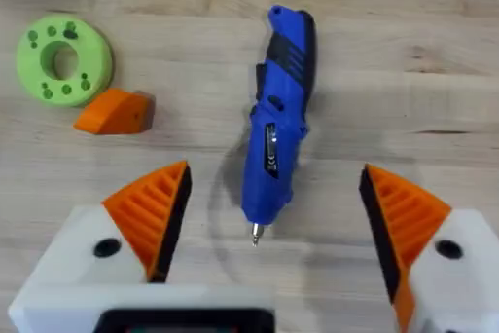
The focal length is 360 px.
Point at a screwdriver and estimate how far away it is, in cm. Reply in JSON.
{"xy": [278, 129], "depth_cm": 32.2}
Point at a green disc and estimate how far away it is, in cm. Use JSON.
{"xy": [64, 58], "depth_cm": 36.4}
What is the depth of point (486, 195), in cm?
36.2
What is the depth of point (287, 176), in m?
0.329
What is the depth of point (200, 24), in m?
0.360
